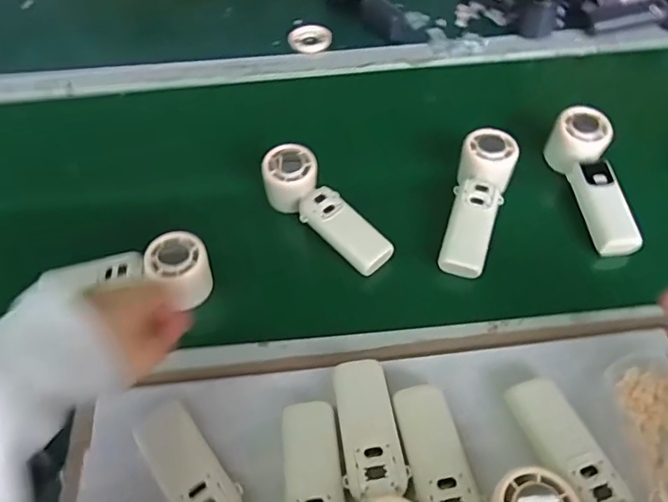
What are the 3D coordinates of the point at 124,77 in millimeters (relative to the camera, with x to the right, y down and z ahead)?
(-293, -243, 725)

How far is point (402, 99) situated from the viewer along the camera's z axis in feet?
2.10

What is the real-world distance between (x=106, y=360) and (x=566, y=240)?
47.1cm

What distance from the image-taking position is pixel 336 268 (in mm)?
559

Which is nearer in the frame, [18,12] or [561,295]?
[561,295]

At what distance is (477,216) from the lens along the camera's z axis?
51.8cm

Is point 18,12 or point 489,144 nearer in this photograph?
point 489,144

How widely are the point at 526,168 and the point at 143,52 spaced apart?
22.22 inches

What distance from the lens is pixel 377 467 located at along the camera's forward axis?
0.37m

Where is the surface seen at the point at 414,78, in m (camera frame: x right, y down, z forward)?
(0.106, -0.226, 0.679)

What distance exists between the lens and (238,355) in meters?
0.46

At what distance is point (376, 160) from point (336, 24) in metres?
0.30

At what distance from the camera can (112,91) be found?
27.89 inches

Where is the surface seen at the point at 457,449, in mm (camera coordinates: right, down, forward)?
(92, 148, 386)

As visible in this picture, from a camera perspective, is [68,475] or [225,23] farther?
[225,23]

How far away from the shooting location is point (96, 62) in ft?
2.48

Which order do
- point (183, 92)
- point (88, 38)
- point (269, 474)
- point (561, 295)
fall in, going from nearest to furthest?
point (269, 474)
point (561, 295)
point (183, 92)
point (88, 38)

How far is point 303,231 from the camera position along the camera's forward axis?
56.5 centimetres

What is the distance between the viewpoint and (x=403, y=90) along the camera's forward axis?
2.151ft

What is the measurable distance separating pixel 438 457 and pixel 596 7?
2.324 ft

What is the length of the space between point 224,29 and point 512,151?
1.589ft

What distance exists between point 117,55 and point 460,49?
1.639ft

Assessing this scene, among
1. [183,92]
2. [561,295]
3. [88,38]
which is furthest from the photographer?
[88,38]
